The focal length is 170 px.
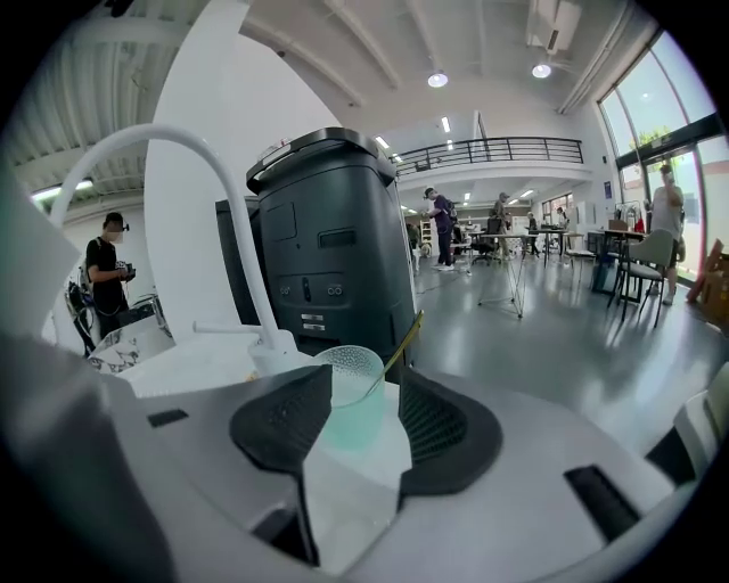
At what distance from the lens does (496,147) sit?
3359 millimetres

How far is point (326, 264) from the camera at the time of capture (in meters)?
0.535

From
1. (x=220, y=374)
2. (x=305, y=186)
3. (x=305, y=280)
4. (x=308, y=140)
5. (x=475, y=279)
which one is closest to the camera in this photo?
(x=220, y=374)

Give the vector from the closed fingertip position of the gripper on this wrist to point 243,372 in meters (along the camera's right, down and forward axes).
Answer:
(-0.225, 0.115, 0.165)

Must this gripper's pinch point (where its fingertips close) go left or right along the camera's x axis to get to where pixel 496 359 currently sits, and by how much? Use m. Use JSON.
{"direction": "right", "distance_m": 0.808}

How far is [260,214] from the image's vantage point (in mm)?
625

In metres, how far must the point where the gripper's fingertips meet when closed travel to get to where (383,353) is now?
0.518

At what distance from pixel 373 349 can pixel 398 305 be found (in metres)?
0.175

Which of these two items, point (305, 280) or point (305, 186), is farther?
point (305, 280)

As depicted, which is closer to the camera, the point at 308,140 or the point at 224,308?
the point at 308,140

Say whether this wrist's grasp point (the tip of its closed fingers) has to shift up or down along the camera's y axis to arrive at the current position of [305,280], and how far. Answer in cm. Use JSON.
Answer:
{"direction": "up", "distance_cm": 7.1}

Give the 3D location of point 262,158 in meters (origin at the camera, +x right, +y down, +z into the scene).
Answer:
(-0.341, -0.429, 0.452)

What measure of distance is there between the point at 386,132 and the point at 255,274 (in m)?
6.793

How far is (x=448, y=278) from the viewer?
8.600ft

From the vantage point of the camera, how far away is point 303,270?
1.878ft

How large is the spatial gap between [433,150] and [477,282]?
489.7cm

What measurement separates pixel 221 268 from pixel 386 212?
1.959 ft

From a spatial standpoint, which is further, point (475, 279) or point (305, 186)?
point (475, 279)

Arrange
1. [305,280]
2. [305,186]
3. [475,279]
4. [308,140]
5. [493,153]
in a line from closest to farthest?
[308,140] → [305,186] → [305,280] → [475,279] → [493,153]

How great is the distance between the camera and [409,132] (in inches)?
172.06

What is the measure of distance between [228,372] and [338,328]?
1.194 feet

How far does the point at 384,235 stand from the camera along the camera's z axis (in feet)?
1.723

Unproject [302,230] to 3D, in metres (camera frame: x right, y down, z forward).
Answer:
(-0.200, -0.181, 0.531)

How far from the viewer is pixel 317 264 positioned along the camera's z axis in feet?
1.789

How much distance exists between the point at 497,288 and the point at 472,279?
0.534 m

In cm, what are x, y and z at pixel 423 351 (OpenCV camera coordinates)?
(40.7, 44.8, 109.7)

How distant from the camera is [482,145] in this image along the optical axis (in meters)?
3.498
